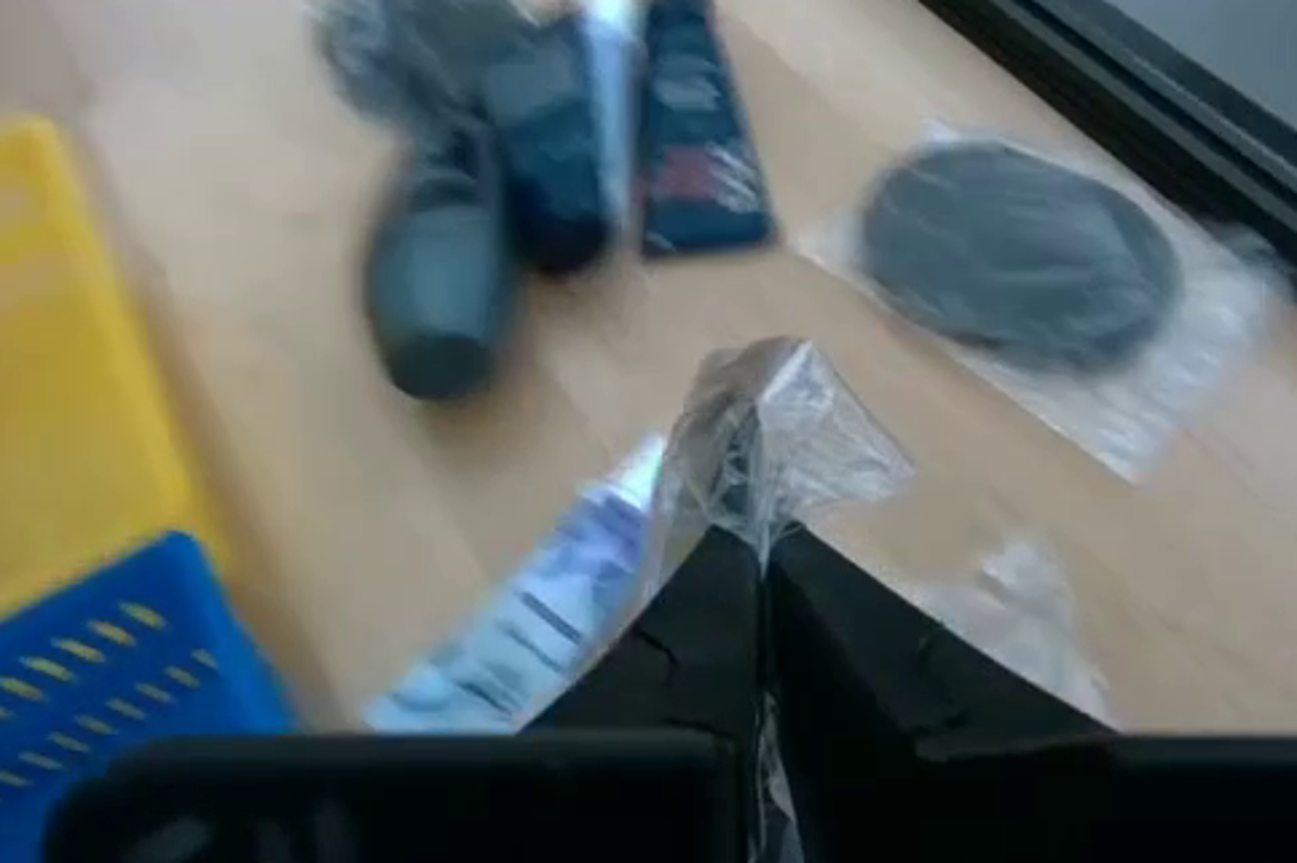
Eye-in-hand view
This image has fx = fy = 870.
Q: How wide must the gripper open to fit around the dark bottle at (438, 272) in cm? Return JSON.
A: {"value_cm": 3.9}
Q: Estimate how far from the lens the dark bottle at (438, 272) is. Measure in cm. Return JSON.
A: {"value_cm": 23.7}
